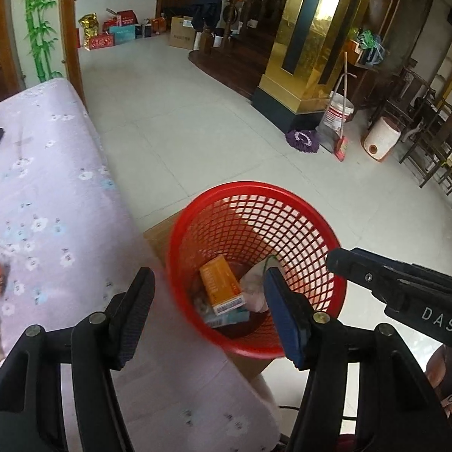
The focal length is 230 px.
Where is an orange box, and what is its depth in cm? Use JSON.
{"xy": [221, 283], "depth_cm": 33.2}
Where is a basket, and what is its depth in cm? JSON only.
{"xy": [249, 190], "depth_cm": 29.4}
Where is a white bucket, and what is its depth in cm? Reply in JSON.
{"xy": [338, 113], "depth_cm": 169.0}
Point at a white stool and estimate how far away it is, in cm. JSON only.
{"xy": [382, 143], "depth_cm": 173.6}
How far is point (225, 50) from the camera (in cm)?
232.2
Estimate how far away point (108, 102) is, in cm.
174.8
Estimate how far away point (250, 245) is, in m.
0.380
